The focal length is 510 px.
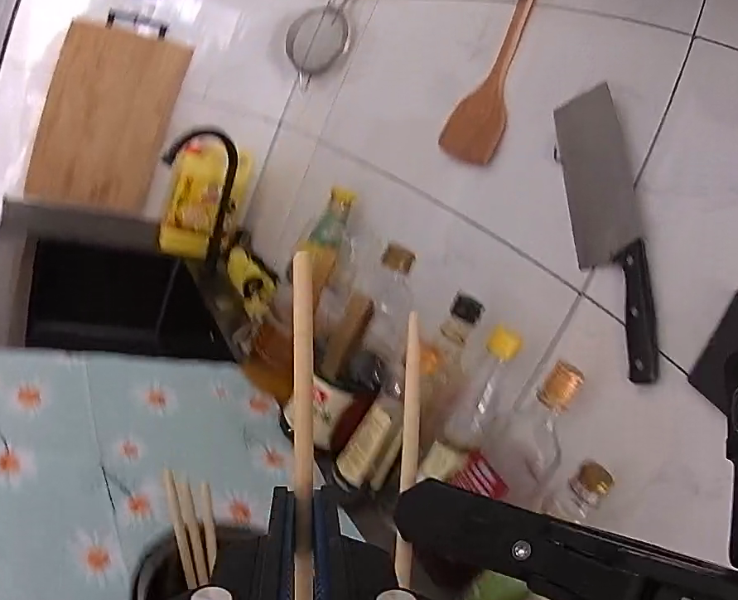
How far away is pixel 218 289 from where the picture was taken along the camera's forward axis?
910 mm

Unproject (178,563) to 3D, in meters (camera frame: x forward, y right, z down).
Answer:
(0.208, -0.089, 0.124)

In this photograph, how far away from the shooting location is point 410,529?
13.8 cm

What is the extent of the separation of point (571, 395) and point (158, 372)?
1.577 feet

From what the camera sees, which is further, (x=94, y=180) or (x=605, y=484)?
(x=94, y=180)

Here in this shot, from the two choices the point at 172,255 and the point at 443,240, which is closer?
the point at 443,240

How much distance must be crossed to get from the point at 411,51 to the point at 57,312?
2.649ft

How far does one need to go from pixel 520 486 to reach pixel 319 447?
0.25m

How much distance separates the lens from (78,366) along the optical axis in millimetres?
538

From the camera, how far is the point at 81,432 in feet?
1.47

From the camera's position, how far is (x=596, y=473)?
381 mm

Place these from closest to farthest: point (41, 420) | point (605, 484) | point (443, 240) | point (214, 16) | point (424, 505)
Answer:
point (424, 505) → point (605, 484) → point (41, 420) → point (443, 240) → point (214, 16)

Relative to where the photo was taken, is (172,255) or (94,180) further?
(172,255)

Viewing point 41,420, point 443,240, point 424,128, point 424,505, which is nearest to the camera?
point 424,505

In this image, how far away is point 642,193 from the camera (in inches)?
16.89

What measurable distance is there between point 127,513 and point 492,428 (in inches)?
13.72

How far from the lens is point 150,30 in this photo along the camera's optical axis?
0.82 metres

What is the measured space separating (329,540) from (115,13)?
1.01 metres

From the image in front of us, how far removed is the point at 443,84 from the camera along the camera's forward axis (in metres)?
0.66

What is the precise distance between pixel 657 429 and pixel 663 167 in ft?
0.77

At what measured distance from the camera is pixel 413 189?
68.9 cm

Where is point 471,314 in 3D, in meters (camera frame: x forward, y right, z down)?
(0.515, 0.105, 0.013)

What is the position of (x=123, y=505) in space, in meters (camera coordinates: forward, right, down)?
(0.393, -0.218, 0.180)
